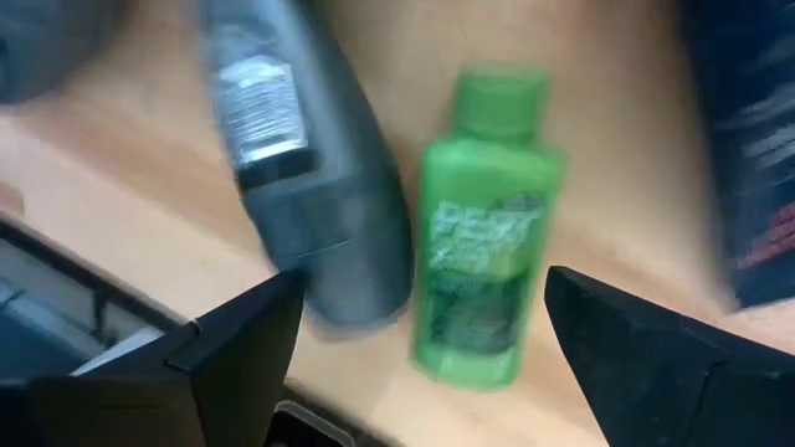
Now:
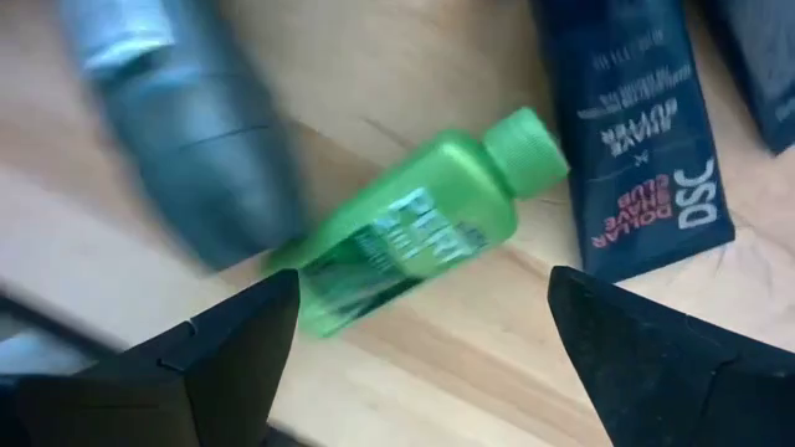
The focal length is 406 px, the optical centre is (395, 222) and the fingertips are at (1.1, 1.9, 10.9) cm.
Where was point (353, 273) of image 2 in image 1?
[460, 311]
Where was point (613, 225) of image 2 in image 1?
[764, 243]
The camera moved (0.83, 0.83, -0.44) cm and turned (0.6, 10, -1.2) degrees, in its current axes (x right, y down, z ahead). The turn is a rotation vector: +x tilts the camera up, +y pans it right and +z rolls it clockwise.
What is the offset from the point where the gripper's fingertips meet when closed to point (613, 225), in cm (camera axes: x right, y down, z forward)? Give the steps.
Same point in image 1: (764, 243)
Lens distortion: small, but the shift is too small to rely on once the turn is undone
Depth by eye ≈ 12.1 cm
Right of the camera = (x − centre x) × depth / focal length = (613 − 395) × 12.1 / 406 = 6.5 cm
Down from the camera = (y − centre y) × depth / focal length = (225 − 222) × 12.1 / 406 = 0.1 cm
From the fingertips = (right, down, depth) − fingertips = (6.5, 0.1, 12.1) − (1.1, 1.9, 10.9) = (5.4, -1.8, 1.2) cm
Between the fingers? no
